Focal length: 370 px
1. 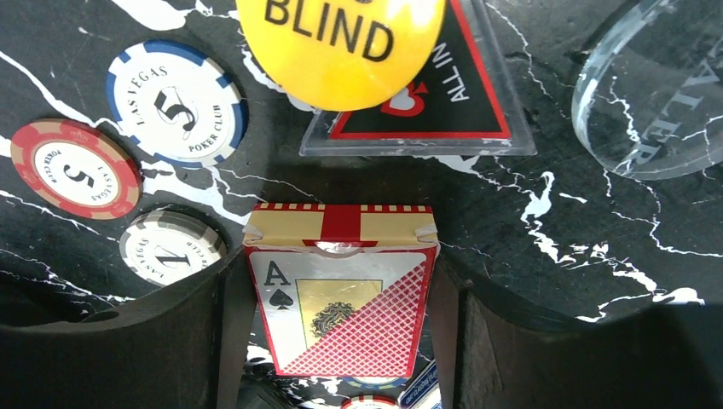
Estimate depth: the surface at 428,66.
9.5 centimetres.
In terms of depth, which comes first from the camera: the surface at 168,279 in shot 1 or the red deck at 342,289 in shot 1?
I'd say the red deck at 342,289 in shot 1.
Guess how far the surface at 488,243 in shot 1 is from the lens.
About 14.8 centimetres.
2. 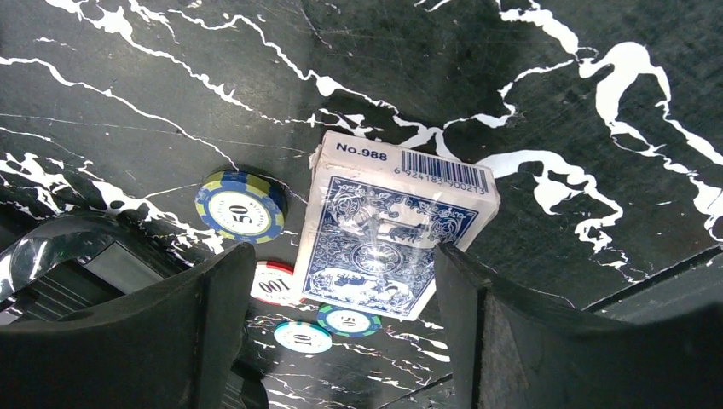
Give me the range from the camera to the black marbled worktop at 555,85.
Its depth is about 11.6 centimetres.
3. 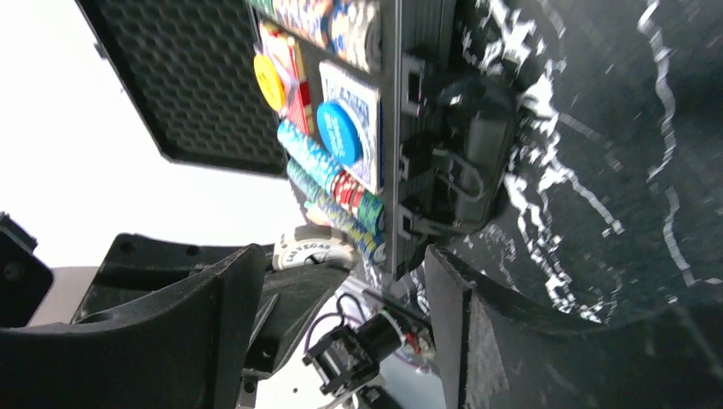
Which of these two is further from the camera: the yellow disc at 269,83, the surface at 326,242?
the yellow disc at 269,83
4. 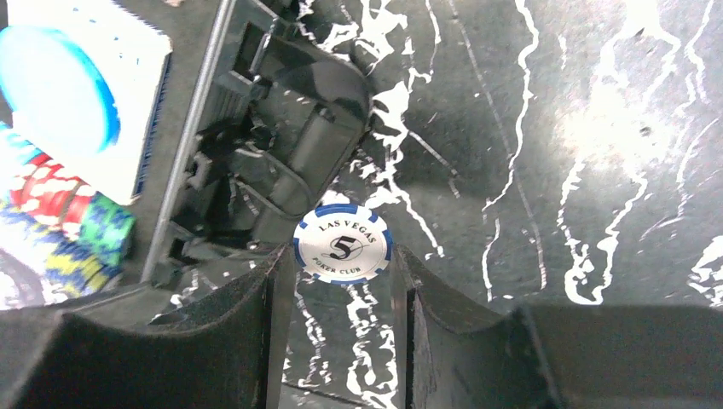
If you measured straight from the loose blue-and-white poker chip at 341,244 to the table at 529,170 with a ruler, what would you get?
I get 9.4 centimetres.
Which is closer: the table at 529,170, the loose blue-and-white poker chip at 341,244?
Should be the loose blue-and-white poker chip.
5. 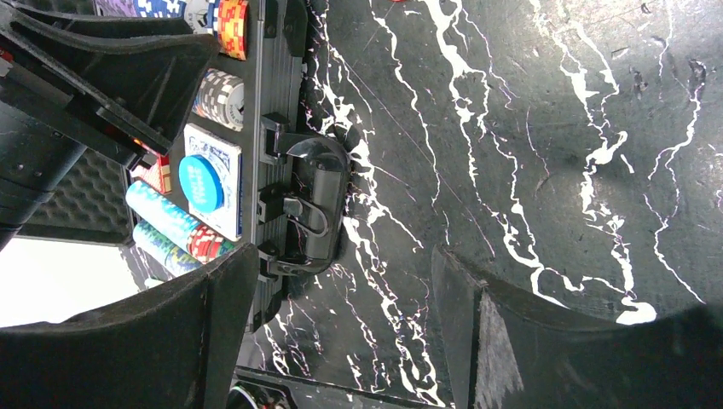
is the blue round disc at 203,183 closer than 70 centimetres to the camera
Yes
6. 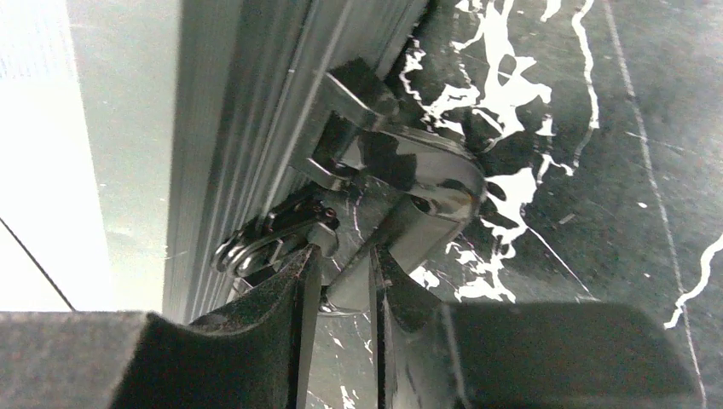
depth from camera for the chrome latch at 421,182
Roughly 11.8 centimetres.
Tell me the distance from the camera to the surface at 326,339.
I'd say 26.6 centimetres.
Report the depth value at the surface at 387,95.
That's 10.1 centimetres.
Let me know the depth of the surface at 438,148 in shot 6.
Roughly 11.1 centimetres from the viewpoint.
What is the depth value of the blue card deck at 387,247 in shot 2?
Roughly 15.2 centimetres from the viewpoint.
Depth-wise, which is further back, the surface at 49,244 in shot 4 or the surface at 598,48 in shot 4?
I'd go with the surface at 49,244 in shot 4.
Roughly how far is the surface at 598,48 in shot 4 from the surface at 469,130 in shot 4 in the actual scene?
I'd say 5.7 centimetres.
